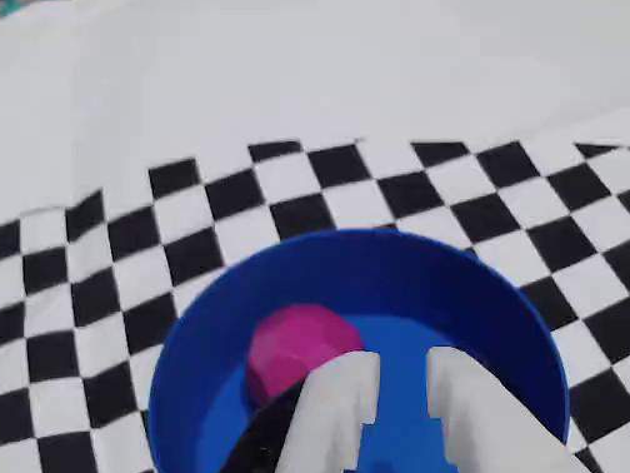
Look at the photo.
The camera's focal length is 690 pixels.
The real-world distance between the point at 170,255 and the point at 168,225 is approximately 0.5 in.
In this image, the depth of the round bright blue box located at 220,332 is roughly 7.5 in.
The range from the camera to the point at 593,409 is 7.1 in.
distance from the round bright blue box located at 220,332 to the point at 593,409 is roughly 4.3 in
In camera coordinates, the point at 444,295 has a depth of 7.6 in.
The point at 170,255 is at a depth of 9.3 in.
The estimated depth of the point at 168,225 from the camera is 9.6 in.
Of the point at 25,178 and the point at 176,446, the one in front from the camera's view is the point at 176,446.
